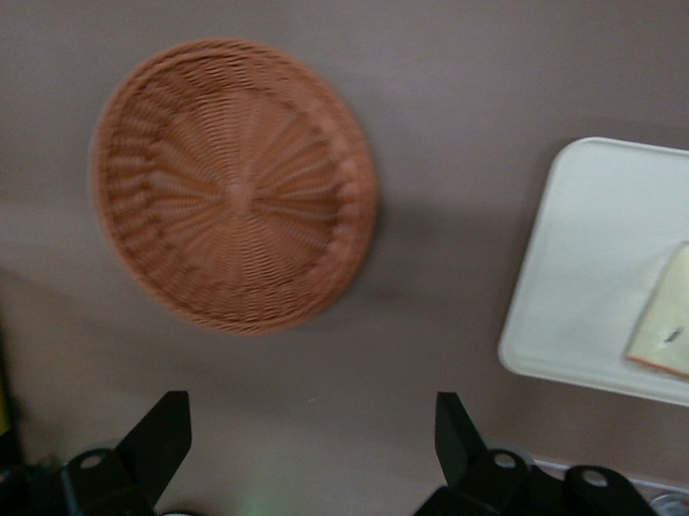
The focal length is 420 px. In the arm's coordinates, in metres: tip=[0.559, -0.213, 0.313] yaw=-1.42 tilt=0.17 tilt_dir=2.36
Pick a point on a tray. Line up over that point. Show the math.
Tray: at (603, 259)
Where the gripper would land: (374, 235)
Offset right in the picture ≈ 0.242 m
Offset up in the picture ≈ -0.022 m
Picture right, in the arm's axes = (cos(yaw), sin(yaw)) = (cos(-1.42), sin(-1.42)) = (0.150, -0.989)
Picture up, in the arm's axes = (-sin(yaw), cos(yaw)) = (0.989, 0.150)
Move = offset right × picture right + offset up × picture up = 0.242 × (0.150, -0.989) + (-0.022) × (0.989, 0.150) = (0.015, -0.243) m
Goal = tip + move = (0.559, -0.213) + (0.015, -0.243) = (0.574, -0.456) m
Length of the move = √(0.015² + (-0.243)²) = 0.243 m
Lined up to begin with (within 0.02 m)? 0.243 ≥ 0.02, so no
